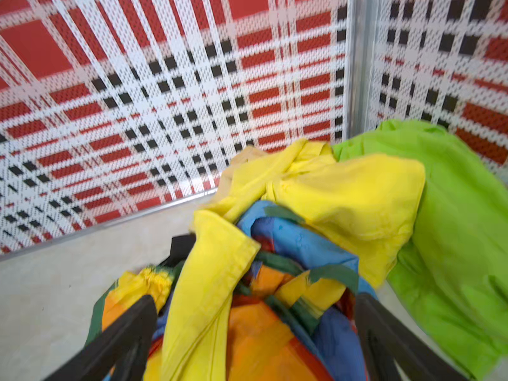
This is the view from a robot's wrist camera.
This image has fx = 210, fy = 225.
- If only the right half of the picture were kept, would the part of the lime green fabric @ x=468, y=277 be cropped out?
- no
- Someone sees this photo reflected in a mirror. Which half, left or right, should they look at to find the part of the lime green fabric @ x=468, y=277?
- left
